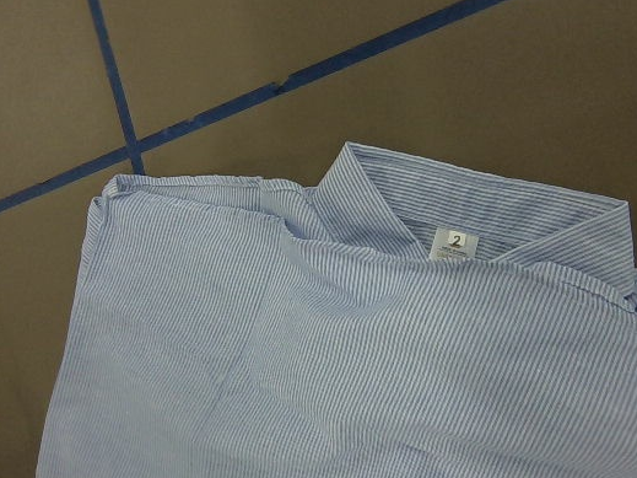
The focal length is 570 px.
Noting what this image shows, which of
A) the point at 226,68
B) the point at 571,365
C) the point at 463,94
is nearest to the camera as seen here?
the point at 571,365

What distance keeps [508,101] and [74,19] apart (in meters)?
0.331

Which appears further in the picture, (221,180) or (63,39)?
(63,39)

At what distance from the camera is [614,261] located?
28.6 cm

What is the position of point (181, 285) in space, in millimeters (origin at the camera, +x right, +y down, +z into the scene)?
(-95, 32, 399)

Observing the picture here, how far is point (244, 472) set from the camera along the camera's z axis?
0.387 metres

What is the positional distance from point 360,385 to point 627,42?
238 millimetres

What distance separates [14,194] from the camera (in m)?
0.478

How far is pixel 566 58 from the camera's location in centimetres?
30.6

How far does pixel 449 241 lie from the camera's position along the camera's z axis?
33.3 centimetres

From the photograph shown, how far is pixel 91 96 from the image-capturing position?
17.30 inches

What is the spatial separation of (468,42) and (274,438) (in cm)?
27.5

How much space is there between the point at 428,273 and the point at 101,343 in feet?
0.843

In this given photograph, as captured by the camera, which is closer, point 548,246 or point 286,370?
point 548,246

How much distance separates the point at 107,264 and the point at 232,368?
0.126m

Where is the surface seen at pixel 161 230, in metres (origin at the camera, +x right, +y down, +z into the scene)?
(-0.108, -0.006, 0.398)

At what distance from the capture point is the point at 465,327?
0.296 meters

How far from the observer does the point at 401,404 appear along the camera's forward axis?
0.320 metres

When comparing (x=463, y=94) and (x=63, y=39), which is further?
(x=63, y=39)

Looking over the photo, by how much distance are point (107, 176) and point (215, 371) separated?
0.170 meters

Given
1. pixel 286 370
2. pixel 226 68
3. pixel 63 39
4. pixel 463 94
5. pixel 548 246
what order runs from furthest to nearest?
pixel 63 39 > pixel 226 68 > pixel 286 370 > pixel 463 94 > pixel 548 246

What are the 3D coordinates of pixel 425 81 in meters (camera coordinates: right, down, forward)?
(0.064, -0.094, 0.337)

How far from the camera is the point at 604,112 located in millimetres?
300
